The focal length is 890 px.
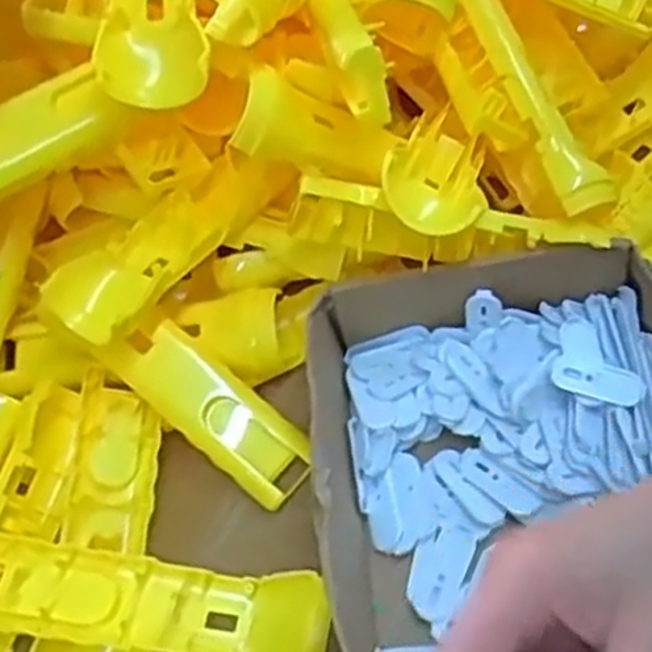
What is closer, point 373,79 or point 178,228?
point 373,79

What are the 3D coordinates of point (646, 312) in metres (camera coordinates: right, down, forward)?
(0.173, -0.007, 0.462)

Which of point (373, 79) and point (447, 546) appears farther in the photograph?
point (447, 546)

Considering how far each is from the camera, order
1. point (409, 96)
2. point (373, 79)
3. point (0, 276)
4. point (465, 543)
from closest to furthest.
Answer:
1. point (373, 79)
2. point (465, 543)
3. point (0, 276)
4. point (409, 96)

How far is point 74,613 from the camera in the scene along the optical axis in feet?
1.414

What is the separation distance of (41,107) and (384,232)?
176 mm

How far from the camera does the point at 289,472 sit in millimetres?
479

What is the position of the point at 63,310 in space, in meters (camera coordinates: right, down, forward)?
(-0.129, -0.008, 0.467)

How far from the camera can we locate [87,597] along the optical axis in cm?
43.5

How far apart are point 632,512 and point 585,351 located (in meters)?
0.190

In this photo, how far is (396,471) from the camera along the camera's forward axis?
0.471m

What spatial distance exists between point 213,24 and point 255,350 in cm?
17.1

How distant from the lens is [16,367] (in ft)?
1.710

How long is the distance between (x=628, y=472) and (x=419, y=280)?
14.7cm

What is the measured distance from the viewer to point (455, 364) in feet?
1.570

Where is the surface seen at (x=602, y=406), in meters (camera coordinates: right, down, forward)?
(0.144, 0.042, 0.448)

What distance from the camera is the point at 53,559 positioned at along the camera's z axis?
0.435 metres

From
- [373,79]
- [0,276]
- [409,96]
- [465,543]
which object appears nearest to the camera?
[373,79]

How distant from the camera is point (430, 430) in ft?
1.557

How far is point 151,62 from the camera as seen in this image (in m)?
0.440

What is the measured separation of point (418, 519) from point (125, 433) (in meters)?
0.162

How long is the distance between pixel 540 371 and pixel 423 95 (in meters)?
0.206
